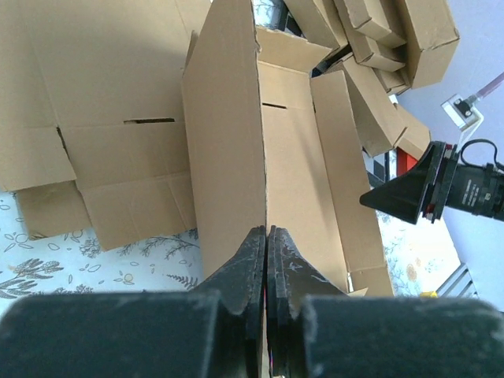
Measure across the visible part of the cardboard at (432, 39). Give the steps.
Actual size ≈ 8.2 cm
Endpoints: (407, 44), (459, 35)
Size in pixels = √((459 - 407)² + (44 - 35)²) = 53 px
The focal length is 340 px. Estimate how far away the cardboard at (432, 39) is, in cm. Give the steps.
Depth = focal length · actual size / size in pixels = 340 · 8.2 / 53 = 52.6 cm
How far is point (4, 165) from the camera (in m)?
0.270
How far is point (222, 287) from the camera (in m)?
0.081
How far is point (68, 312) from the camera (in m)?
0.032
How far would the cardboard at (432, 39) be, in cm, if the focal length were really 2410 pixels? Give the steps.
Depth = focal length · actual size / size in pixels = 2410 · 8.2 / 53 = 372.9 cm
